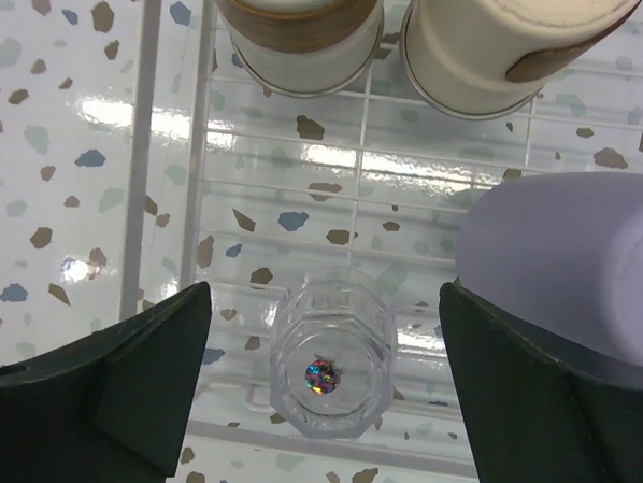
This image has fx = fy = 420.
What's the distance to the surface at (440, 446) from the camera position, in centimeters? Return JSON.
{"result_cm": 26.8}

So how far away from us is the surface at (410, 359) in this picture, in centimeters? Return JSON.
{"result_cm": 26.6}

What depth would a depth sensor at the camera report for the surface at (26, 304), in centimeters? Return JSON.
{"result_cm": 27.7}

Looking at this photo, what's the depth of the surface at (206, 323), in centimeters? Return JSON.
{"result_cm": 14.8}

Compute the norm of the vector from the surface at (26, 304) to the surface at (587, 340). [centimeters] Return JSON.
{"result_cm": 31.3}

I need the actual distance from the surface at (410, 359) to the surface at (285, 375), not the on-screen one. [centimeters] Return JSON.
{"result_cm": 13.1}

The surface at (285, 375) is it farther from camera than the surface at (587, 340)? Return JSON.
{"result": true}

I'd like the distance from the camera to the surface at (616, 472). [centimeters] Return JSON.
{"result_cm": 6.2}

